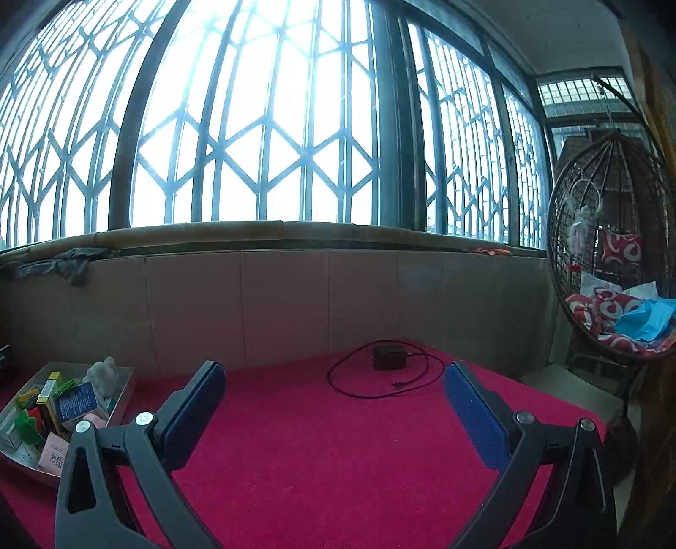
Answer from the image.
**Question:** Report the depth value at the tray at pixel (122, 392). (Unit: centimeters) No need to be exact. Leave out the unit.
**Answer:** 30

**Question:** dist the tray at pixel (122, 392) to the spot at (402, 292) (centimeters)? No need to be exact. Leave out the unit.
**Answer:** 69

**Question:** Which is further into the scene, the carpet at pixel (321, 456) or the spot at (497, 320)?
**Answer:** spot at (497, 320)

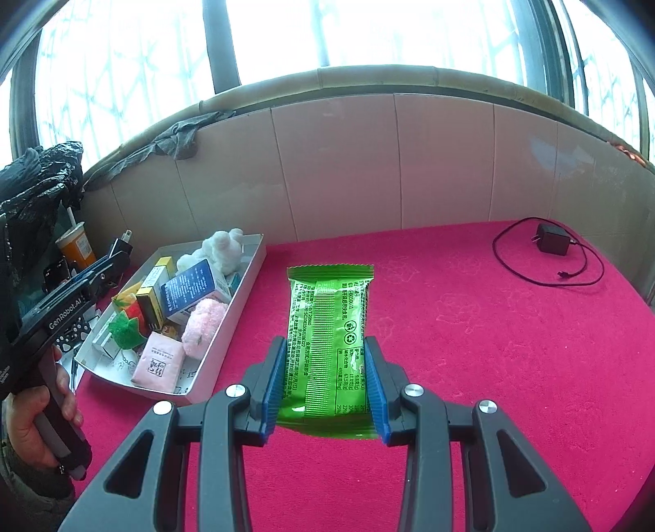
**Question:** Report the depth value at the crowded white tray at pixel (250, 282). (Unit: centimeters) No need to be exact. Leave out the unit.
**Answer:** 36

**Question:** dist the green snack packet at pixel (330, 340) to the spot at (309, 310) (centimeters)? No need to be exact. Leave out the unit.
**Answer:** 2

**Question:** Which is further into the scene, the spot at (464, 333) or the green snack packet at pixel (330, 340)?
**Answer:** spot at (464, 333)

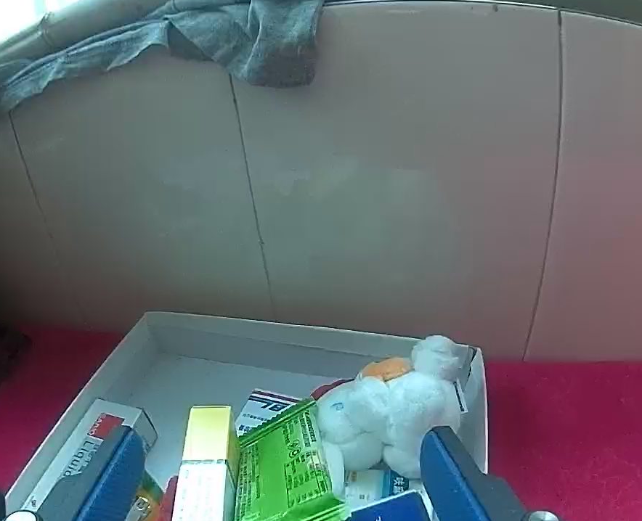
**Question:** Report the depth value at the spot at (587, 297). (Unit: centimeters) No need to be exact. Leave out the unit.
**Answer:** 28

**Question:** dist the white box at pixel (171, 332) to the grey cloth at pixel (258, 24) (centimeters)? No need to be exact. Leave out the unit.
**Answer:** 23

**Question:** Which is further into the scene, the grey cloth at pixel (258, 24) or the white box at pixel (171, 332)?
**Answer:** white box

